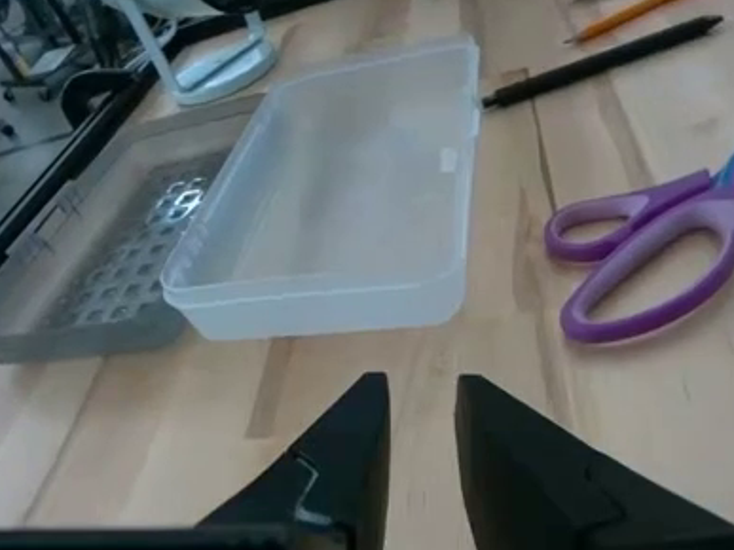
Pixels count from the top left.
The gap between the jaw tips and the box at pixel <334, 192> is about 257 mm.
